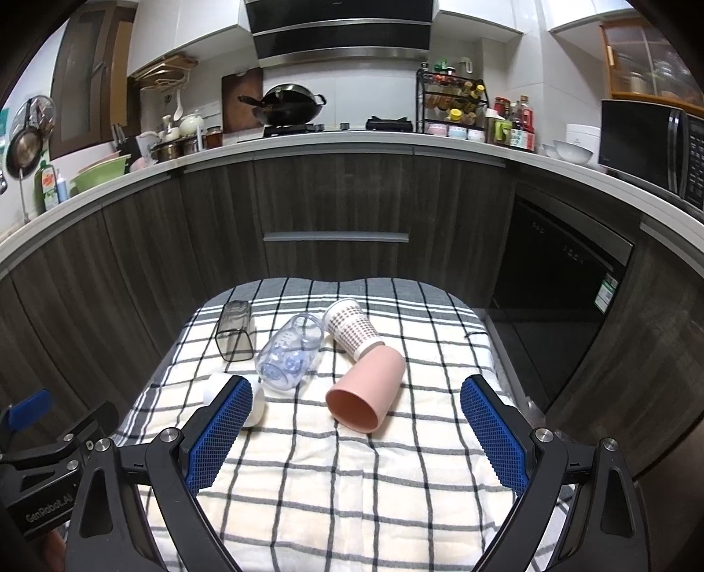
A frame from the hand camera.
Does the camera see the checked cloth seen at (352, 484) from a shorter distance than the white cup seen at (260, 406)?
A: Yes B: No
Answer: A
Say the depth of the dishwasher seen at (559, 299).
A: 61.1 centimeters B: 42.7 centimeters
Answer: A
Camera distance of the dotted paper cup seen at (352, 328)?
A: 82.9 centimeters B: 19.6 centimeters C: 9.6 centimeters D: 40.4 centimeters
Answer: D
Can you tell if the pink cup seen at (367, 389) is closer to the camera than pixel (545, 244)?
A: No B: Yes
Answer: B
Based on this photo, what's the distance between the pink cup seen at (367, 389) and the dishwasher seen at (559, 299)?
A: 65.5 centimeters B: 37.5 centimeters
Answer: A
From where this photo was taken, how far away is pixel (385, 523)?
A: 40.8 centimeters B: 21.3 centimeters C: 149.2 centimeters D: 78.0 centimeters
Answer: B
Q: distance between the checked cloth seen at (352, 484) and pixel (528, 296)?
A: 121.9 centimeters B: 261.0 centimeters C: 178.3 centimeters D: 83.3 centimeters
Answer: D
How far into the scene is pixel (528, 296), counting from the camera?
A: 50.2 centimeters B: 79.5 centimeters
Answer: B
